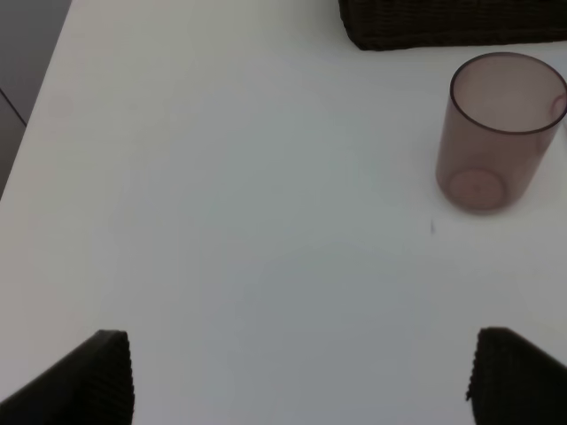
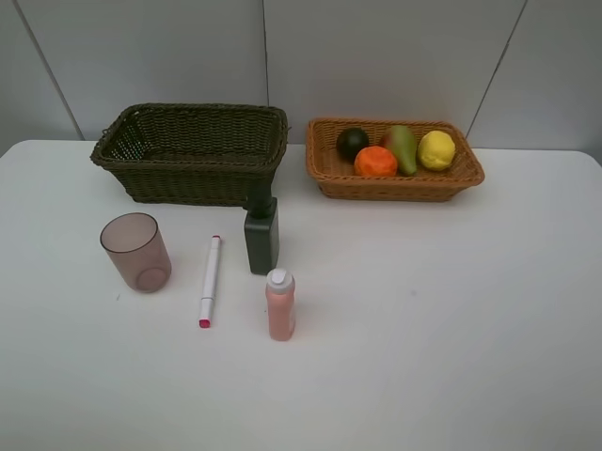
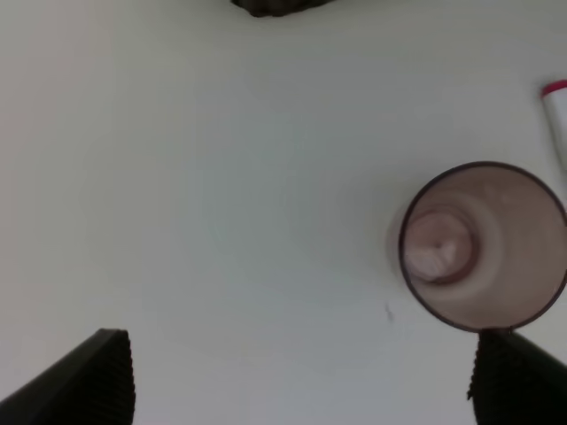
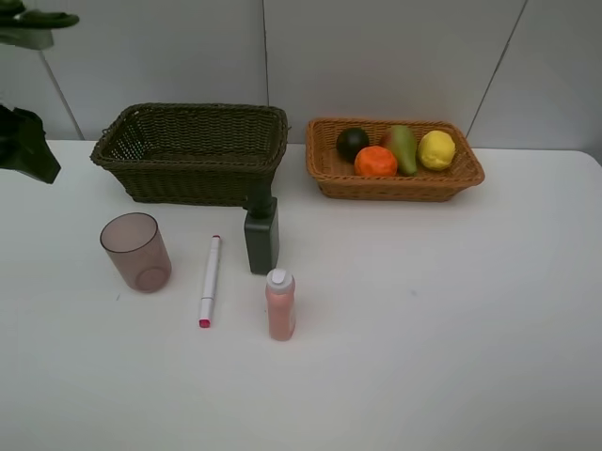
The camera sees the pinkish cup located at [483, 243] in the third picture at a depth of 31 centimetres.
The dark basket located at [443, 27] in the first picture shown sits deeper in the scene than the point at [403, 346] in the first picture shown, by 13 centimetres.
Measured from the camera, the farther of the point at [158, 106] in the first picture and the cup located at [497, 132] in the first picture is the point at [158, 106] in the first picture.
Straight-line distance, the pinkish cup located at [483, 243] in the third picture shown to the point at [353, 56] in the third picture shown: 13 centimetres.
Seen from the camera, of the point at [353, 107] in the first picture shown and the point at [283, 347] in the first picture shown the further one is the point at [353, 107] in the first picture shown.
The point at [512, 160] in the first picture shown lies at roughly 33 centimetres from the camera.
